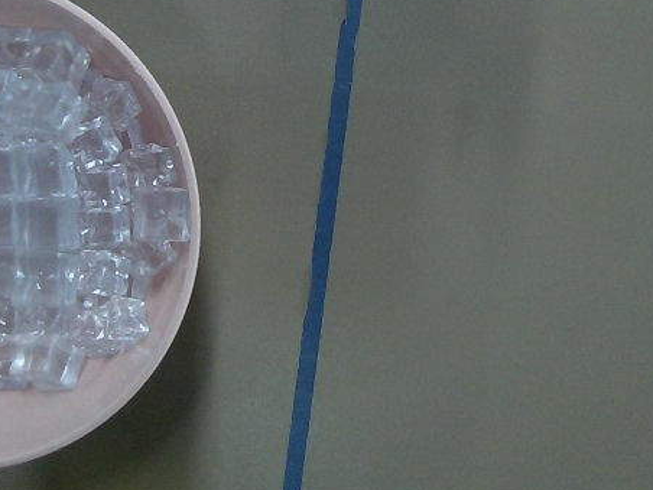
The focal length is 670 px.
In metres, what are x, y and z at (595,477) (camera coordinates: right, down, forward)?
(0.151, 0.130, 0.384)

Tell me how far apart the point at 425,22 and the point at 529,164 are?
0.10 meters

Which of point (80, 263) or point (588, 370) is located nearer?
point (80, 263)

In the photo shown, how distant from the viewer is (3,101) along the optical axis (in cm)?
29.3

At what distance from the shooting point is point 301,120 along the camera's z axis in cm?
35.8

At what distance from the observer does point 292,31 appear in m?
0.35

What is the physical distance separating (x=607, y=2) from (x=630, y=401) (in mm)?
219

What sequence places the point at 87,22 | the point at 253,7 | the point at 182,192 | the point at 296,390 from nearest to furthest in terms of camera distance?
the point at 87,22 < the point at 182,192 < the point at 253,7 < the point at 296,390

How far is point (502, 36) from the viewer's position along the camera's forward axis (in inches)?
14.00

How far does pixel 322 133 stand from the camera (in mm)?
359

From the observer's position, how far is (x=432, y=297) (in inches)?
14.59

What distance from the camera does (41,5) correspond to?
26.4cm

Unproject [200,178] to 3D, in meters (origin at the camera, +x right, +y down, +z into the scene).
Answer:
(-0.069, -0.036, 0.360)

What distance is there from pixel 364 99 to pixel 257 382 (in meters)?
0.17

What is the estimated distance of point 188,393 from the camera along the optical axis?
37.3 cm

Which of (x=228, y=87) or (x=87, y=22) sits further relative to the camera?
(x=228, y=87)

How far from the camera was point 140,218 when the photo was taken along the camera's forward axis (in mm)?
310

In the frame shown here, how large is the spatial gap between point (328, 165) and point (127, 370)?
0.482ft

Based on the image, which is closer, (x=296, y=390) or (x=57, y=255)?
(x=57, y=255)

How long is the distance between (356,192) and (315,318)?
0.07m

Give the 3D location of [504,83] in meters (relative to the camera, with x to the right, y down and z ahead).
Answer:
(0.096, -0.088, 0.358)

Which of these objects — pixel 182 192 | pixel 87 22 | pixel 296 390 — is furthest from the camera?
pixel 296 390

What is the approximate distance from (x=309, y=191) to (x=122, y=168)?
0.10 m
